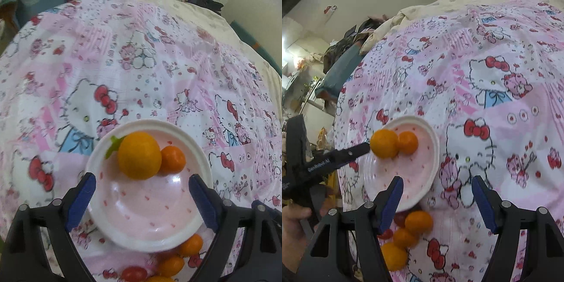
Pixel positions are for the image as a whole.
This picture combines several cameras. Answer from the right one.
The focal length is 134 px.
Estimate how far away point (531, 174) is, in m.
0.151
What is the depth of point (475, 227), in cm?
15.3
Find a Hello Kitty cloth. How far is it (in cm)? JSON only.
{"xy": [518, 129], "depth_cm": 17.5}
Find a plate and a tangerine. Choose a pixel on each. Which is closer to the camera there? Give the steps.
Plate: at (435, 160), depth ≈ 21.3 cm
Tangerine: at (407, 143), depth ≈ 24.6 cm
Comparison: 21.3 < 24.6
Answer: plate
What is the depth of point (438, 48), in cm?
33.7
